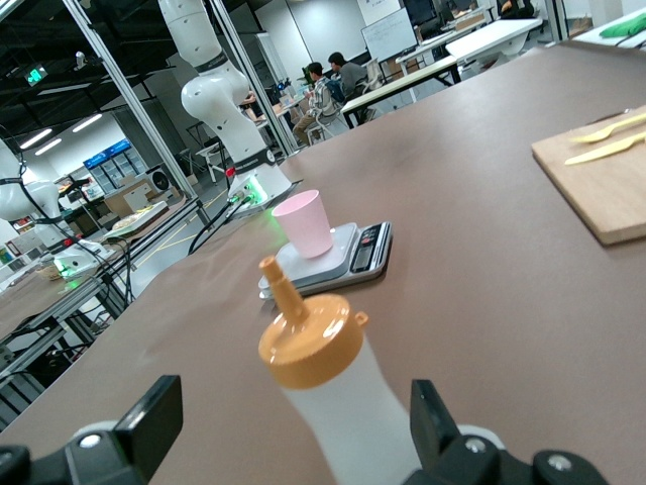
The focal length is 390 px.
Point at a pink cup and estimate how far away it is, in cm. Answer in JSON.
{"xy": [301, 216], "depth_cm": 55.1}
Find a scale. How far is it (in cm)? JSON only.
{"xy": [357, 257], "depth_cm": 57.0}
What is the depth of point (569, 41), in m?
1.354
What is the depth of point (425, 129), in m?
1.139
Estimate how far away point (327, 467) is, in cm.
31.2
